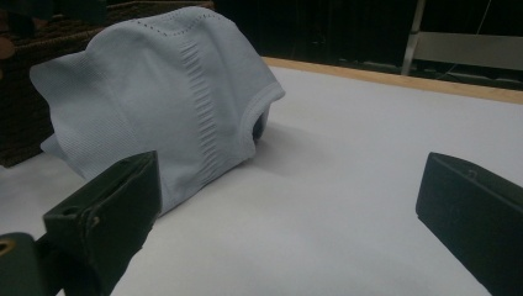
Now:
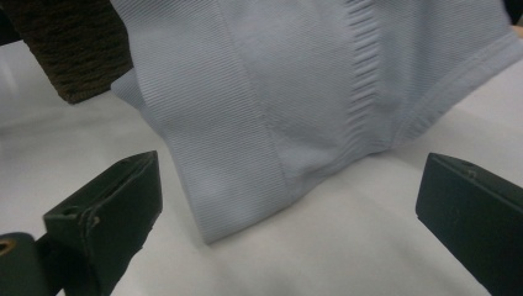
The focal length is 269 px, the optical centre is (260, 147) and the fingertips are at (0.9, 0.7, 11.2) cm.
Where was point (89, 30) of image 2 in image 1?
[23, 107]
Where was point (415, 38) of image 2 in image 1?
[231, 90]
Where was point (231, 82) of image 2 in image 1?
[120, 129]
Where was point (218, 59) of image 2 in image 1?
[111, 116]
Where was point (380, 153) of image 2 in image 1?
[243, 164]
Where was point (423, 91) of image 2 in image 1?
[240, 120]
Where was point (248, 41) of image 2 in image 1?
[129, 103]
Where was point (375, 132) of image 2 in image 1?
[226, 149]
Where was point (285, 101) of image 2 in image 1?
[157, 137]
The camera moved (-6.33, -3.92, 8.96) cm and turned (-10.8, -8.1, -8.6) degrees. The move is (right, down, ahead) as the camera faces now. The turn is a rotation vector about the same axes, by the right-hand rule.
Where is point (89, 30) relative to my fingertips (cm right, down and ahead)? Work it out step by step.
Match in image 1: (23, 107)
Lens distortion: small
With the camera's turn undone = (23, 107) rotated by (10.8, 8.1, 8.6) degrees = (84, 29)
Shift in x = 84 − 89 = -5 px, too small to triangulate
Depth by eye ≈ 23.9 cm
Right of the camera ≈ -15.4 cm
Down from the camera ≈ -10.6 cm
From the fingertips = (right, down, depth) − fingertips = (-15.4, -10.6, 23.9) − (0.9, 0.7, 11.2) = (-16.3, -11.3, 12.7) cm
Between the fingers? no
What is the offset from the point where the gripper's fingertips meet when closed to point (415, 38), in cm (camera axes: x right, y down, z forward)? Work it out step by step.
Match in image 1: (231, 90)
Lens distortion: small
With the camera's turn undone = (231, 90) rotated by (10.8, 8.1, 8.6) degrees = (282, 33)
Shift in x = 282 − 415 = -133 px
Pixels from centre = 282 − 260 = 22 px
Depth = (focal length × move right − pixels from centre × move ahead) ÷ shift = (269 × (-6.33) − 22 × 8.96) ÷ (-133) = (-1702.77 − 197.12) ÷ (-133) = -1899.89 ÷ (-133) = 14.3 cm
Right of the camera = (x − centre x) × depth ÷ focal length = (415 − 260) × 14.3 ÷ 269 = 8.2 cm
Down from the camera = (y − centre y) × depth ÷ focal length = (38 − 147) × 14.3 ÷ 269 = -5.8 cm
From the fingertips = (right, down, depth) − fingertips = (8.2, -5.8, 14.3) − (0.9, 0.7, 11.2) = (7.3, -6.5, 3.1) cm
Between the fingers? no
